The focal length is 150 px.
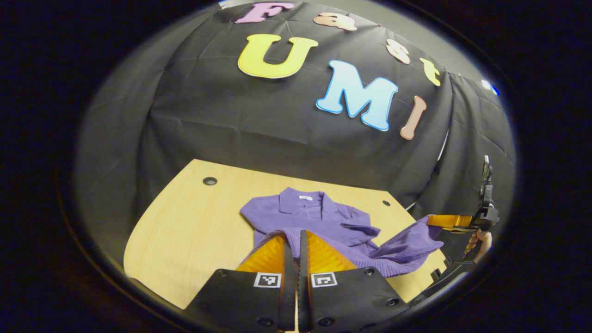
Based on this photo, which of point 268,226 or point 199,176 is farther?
point 199,176

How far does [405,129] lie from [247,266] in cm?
95.2

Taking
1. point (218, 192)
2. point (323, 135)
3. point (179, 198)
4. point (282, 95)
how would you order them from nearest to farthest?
point (179, 198) → point (218, 192) → point (282, 95) → point (323, 135)

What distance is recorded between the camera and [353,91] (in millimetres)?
570

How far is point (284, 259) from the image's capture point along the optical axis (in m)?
0.089

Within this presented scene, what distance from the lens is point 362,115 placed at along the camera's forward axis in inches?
24.43

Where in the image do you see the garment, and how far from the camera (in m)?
(319, 222), 0.473 m

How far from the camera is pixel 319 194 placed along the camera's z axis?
63.8 cm

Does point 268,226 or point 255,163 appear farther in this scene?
point 255,163

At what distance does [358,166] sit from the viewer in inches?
30.32

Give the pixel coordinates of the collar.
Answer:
[305, 203]

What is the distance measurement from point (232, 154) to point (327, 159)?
47.5cm

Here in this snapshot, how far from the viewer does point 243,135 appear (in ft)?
2.122

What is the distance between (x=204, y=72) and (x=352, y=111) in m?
0.783

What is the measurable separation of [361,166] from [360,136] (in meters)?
0.197

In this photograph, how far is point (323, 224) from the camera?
464 mm

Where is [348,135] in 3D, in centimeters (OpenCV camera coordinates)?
(25.4, -19.2, 67.7)

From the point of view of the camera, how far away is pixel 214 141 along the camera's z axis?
2.122 ft

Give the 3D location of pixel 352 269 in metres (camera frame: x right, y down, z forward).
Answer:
(0.034, 0.068, 0.065)
